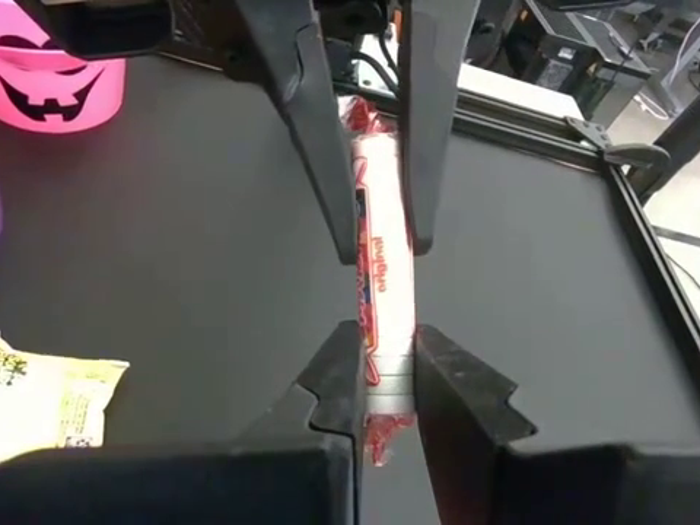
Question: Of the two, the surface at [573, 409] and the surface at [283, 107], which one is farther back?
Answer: surface at [573, 409]

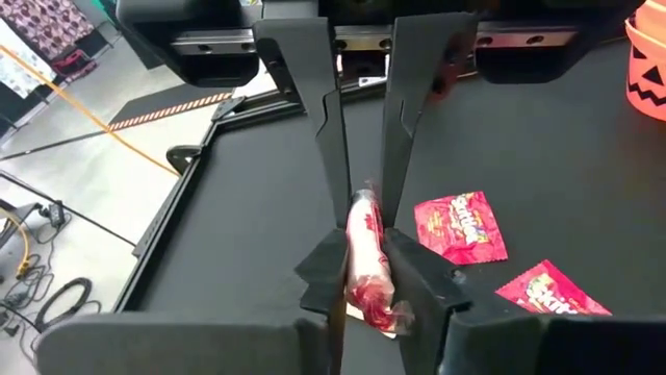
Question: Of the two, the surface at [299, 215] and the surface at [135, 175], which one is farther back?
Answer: surface at [135, 175]

